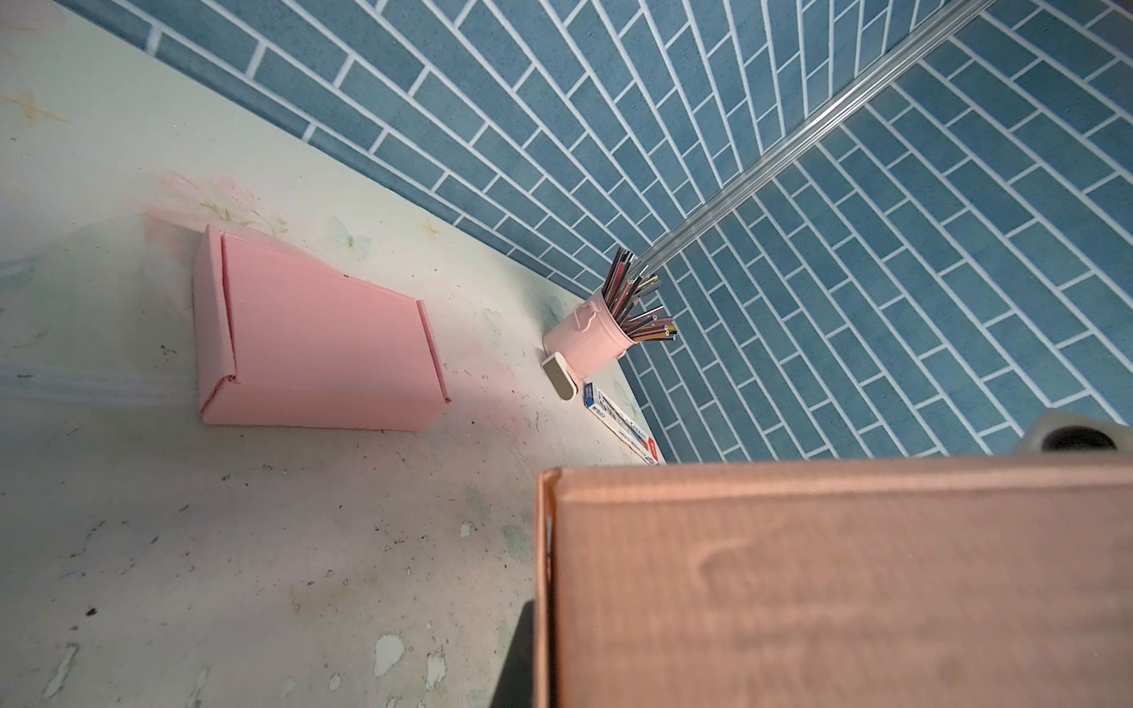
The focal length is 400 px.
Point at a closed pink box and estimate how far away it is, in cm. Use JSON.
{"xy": [319, 361], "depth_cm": 25.3}
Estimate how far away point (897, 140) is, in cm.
66.6
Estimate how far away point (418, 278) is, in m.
0.453
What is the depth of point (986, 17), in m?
0.618
